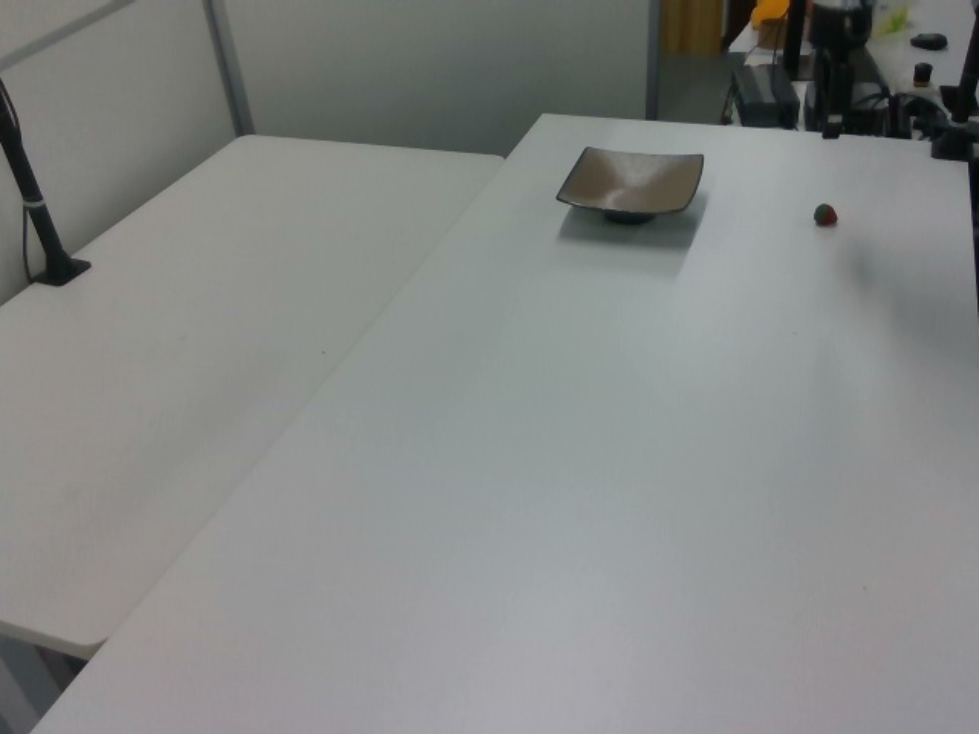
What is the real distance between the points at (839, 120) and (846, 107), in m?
0.029
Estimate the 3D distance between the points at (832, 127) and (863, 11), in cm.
14.7
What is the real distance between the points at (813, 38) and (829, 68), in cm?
4.4
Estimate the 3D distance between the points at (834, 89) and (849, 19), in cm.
8.7
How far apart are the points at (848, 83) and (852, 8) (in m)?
0.092
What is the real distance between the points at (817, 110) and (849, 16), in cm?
17.2
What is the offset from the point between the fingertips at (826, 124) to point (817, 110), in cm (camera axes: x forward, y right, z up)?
3.3, -0.1, 2.8
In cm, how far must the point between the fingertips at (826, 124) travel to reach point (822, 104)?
4.5
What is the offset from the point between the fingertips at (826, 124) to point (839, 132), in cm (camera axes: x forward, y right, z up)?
-4.6, 0.0, -2.2
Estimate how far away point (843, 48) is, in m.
1.207
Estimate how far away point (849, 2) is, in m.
1.168
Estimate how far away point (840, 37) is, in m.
1.200
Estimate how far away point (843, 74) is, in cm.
119.6
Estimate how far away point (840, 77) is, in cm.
119.8
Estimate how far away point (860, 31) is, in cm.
119.8
